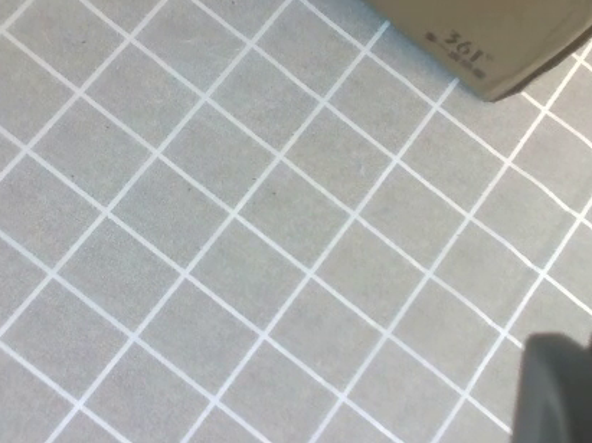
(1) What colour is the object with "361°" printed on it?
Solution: Brown
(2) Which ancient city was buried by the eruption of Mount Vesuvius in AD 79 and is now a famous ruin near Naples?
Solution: Pompeii
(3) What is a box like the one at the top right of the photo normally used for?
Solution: It is used for storing or carrying things.
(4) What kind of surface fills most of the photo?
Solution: A grey surface with a white grid
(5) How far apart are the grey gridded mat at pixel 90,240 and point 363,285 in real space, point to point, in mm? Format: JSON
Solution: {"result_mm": 137}
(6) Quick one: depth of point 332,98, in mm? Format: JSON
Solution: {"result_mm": 457}
